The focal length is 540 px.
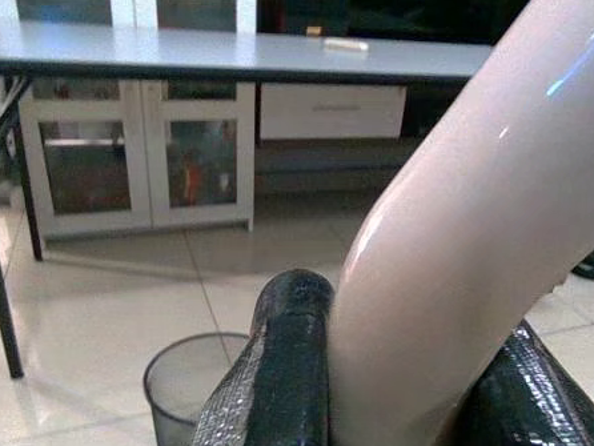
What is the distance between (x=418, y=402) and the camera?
6.3 cm

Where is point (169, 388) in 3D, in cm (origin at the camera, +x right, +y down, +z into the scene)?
(-20.1, 26.2, 85.9)

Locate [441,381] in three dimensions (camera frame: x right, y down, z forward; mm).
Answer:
(17, 19, 61)

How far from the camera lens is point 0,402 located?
3.405 feet

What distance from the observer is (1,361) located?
3.762 ft

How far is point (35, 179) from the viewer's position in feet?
4.915

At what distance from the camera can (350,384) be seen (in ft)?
0.212

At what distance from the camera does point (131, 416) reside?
3.296ft

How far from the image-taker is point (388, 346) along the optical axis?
0.199 feet

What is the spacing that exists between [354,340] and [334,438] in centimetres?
1.5

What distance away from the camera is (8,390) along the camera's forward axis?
106.7 centimetres

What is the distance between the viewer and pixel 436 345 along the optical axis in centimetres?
5.9

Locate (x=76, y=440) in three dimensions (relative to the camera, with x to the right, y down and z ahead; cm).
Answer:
(-38.6, 38.2, 95.8)
